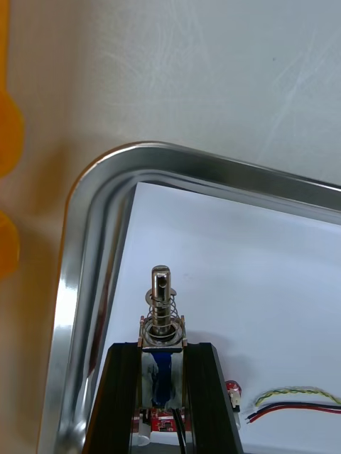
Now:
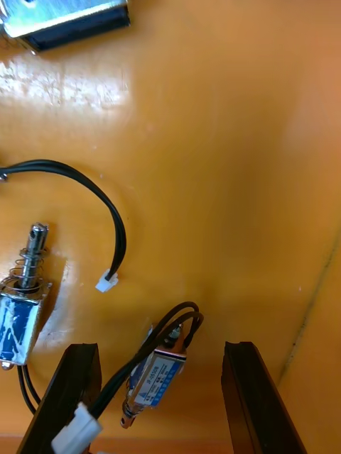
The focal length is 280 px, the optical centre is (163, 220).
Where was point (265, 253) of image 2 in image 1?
out of view
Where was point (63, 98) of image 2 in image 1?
out of view
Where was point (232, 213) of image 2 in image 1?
out of view
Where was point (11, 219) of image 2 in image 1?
out of view
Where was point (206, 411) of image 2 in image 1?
out of view
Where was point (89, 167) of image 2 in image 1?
out of view
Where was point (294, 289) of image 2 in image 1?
out of view
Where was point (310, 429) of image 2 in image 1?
out of view
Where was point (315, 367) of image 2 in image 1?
out of view
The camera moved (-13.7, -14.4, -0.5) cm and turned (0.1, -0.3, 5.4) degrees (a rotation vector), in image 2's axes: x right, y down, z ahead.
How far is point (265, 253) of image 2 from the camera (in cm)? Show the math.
Match in image 1: out of view, so can't triangulate
Depth ≈ 10.8 cm
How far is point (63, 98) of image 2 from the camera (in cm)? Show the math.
Match in image 1: out of view, so can't triangulate
Depth ≈ 8.3 cm
